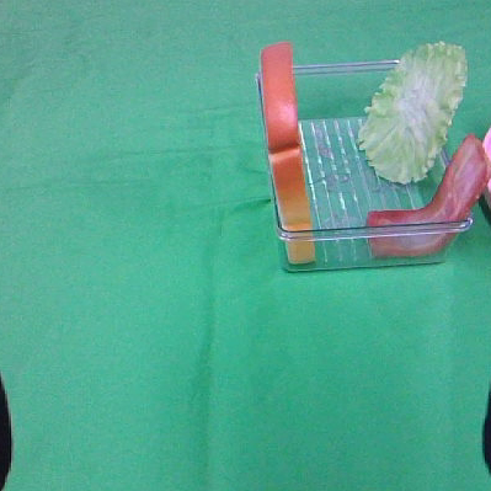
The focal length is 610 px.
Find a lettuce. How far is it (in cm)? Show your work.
Location: (403, 134)
Edge pixels: (386, 177), (435, 43)
Size in pixels = √((435 − 386)² + (177 − 43)²) = 143 px
Actual size ≈ 10.8 cm
Distance = focal length × actual size / size in pixels = 610 × 10.8 / 143 = 46.1 cm
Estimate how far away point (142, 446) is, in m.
0.365
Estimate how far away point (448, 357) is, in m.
0.400
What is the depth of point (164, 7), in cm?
67.9
